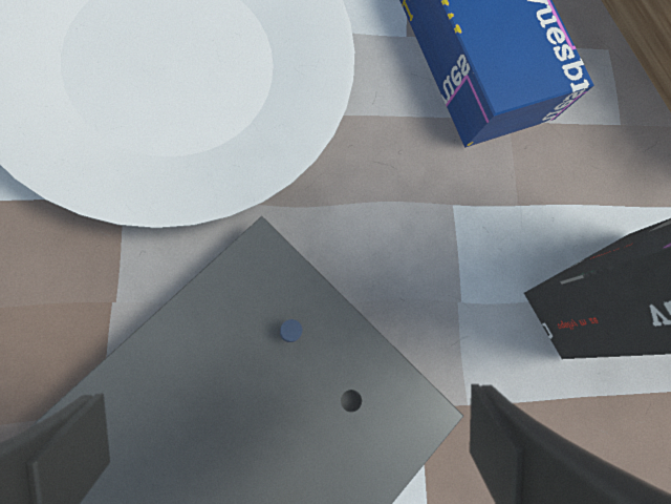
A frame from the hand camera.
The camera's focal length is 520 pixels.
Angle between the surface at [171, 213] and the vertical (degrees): 67°
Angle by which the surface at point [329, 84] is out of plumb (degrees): 67°
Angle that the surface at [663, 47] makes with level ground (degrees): 90°
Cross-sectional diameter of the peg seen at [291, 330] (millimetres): 8 mm
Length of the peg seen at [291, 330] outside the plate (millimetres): 9 mm
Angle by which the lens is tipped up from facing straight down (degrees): 16°
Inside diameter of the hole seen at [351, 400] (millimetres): 8 mm
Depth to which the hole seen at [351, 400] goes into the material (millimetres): 8 mm
